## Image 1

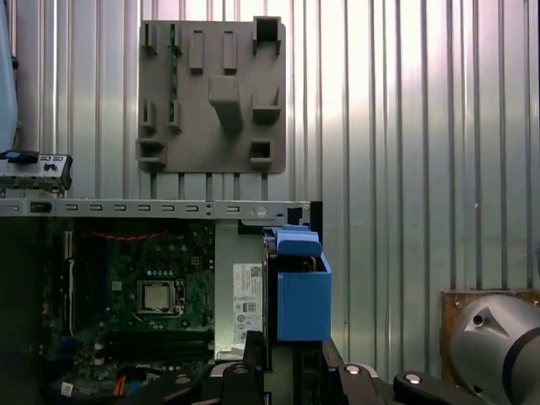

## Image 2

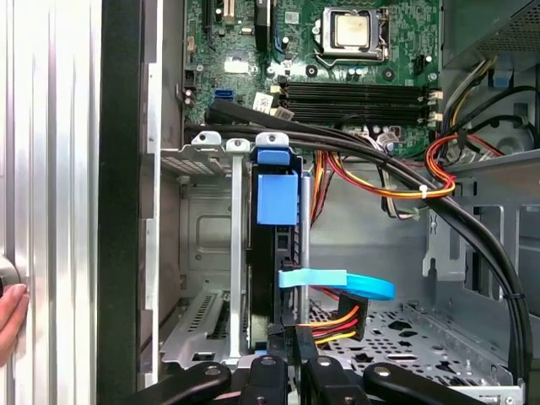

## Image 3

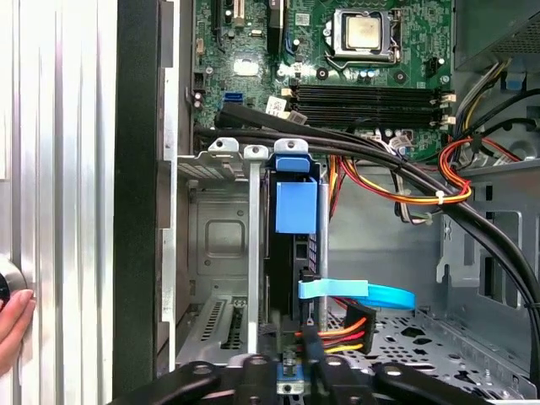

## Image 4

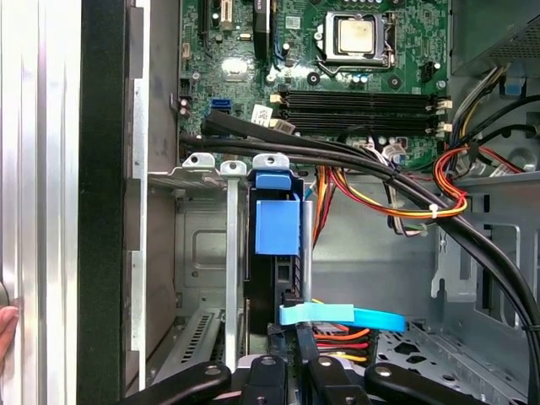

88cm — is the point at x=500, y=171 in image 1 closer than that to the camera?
Yep.

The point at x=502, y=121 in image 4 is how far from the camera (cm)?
Somewhere near 31.7cm.

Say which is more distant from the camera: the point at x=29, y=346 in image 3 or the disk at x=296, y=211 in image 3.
That would be the point at x=29, y=346 in image 3.

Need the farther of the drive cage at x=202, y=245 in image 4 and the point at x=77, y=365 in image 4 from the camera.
Probably the drive cage at x=202, y=245 in image 4.

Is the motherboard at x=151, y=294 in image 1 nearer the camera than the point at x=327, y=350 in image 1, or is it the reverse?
The point at x=327, y=350 in image 1 is the nearer one.

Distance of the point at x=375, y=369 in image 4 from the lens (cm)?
Looks like 10.5cm.

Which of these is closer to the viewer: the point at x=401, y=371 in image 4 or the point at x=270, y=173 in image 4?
The point at x=401, y=371 in image 4, it seems.

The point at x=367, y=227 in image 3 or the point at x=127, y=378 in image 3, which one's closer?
The point at x=127, y=378 in image 3.

